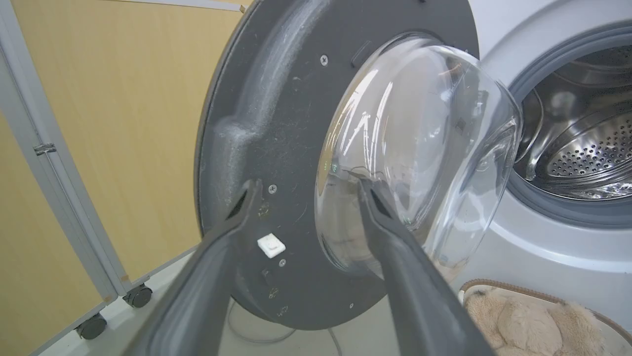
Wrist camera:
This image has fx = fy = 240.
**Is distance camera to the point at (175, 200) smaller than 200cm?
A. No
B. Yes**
B

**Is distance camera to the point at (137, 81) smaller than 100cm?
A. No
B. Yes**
B

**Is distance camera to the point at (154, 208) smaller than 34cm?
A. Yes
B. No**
B

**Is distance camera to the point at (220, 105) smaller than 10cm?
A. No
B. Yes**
A

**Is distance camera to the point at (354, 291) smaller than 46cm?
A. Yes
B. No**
A

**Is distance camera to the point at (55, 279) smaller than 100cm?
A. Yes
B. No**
A

